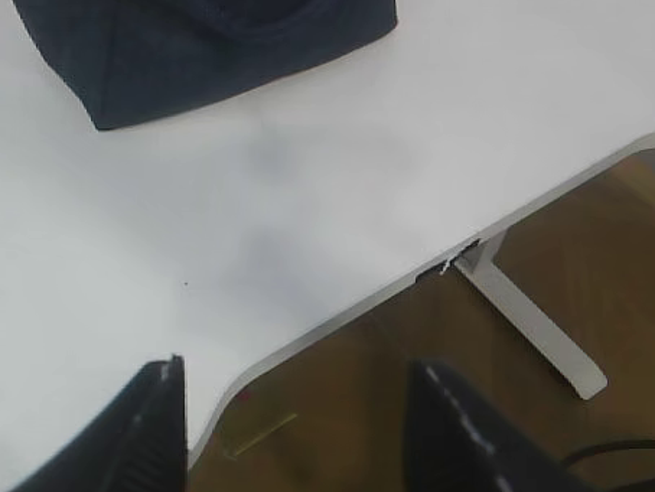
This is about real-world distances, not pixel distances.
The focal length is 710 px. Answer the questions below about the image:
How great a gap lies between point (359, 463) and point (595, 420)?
1.441 ft

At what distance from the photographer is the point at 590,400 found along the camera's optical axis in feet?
4.33

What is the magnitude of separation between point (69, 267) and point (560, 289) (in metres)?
1.29

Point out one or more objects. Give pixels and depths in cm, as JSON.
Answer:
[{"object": "white table leg", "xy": [535, 326], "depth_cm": 140.5}, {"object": "cut-out", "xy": [297, 342], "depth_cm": 32.1}]

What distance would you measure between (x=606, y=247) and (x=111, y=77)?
54.38 inches

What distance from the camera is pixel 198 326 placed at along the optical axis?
0.32m

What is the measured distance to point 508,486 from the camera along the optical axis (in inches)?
3.21

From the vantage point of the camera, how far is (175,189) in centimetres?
36.3

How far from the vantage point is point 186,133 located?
38.8cm

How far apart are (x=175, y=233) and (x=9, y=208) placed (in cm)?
8.3

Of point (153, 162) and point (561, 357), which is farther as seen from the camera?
point (561, 357)

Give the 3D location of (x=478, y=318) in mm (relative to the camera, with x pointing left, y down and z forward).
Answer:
(-290, 139, 1398)

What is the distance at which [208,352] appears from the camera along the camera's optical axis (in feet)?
1.01

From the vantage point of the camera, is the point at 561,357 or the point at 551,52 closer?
the point at 551,52

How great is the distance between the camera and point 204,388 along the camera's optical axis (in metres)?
0.30

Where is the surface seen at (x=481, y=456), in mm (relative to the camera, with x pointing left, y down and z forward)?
(-18, 25, 88)

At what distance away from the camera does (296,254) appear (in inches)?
13.64

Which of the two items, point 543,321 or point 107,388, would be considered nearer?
point 107,388
